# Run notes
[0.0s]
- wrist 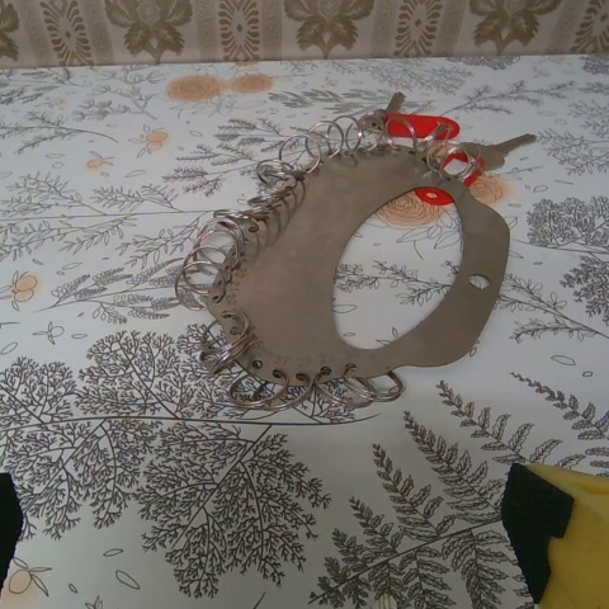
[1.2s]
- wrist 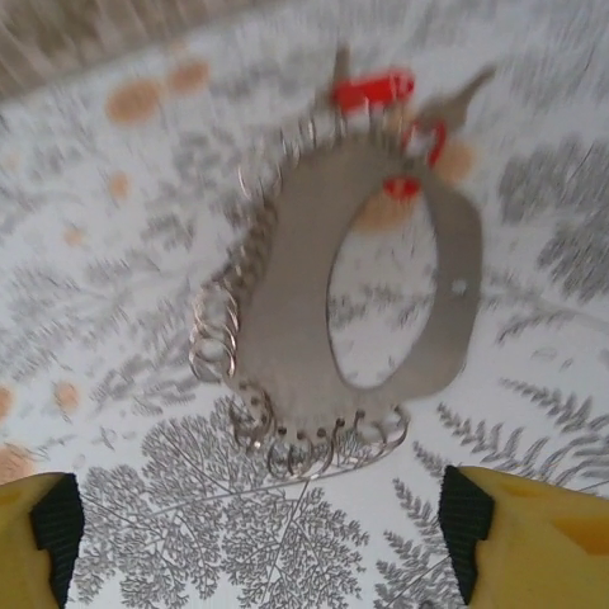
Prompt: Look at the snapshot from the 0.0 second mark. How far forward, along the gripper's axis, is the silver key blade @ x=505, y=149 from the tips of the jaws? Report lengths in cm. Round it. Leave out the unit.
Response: 23

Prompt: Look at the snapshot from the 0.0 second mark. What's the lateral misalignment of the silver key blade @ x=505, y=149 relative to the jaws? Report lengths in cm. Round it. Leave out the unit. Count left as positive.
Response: -15

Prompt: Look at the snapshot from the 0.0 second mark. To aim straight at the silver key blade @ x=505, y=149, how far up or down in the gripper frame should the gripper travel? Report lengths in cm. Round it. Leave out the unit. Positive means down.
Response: -3

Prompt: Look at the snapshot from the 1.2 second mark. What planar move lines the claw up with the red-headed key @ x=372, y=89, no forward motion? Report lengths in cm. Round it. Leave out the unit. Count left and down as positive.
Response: -7, -6

